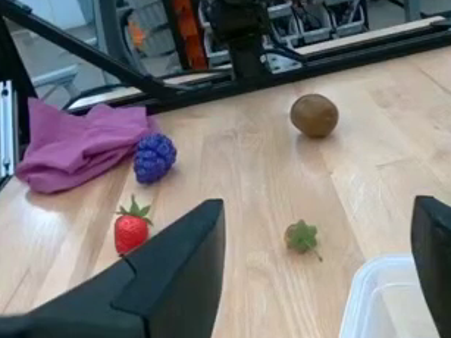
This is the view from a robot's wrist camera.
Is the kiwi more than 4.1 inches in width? no
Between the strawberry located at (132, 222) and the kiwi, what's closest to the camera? the strawberry
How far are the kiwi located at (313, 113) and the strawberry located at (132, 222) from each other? 9.2 inches
